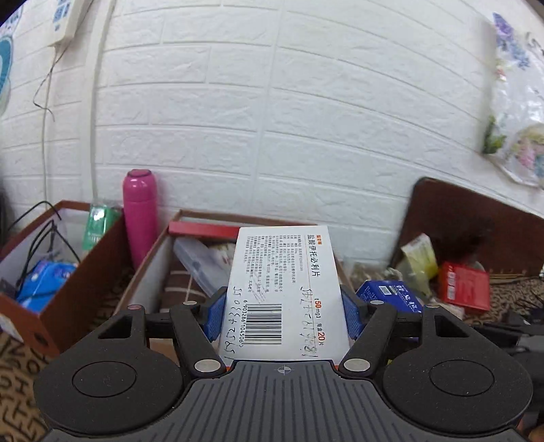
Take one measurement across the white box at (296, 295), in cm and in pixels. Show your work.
Physical size ~ 6.2 cm
Edge pixels: (226, 295), (340, 295)
Size in pixels = 340 - 226 = 114 px
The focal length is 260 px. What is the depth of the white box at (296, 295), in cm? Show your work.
Depth = focal length * physical size / size in pixels = 260 * 6.2 / 114 = 14.1 cm
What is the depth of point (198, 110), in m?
0.376
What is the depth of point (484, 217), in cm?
49.9
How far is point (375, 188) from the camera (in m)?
0.467
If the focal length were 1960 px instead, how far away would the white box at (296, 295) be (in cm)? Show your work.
Depth = focal length * physical size / size in pixels = 1960 * 6.2 / 114 = 106.6 cm
